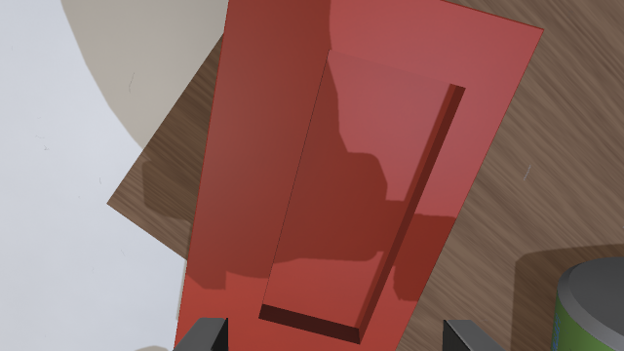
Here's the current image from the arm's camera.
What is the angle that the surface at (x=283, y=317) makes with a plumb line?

0 degrees

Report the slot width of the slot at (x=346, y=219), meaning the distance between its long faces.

49 mm

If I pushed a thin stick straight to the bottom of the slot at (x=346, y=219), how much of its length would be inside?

10 mm

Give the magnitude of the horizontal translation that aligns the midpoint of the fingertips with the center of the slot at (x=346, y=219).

30 mm

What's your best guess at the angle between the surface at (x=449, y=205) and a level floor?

0 degrees

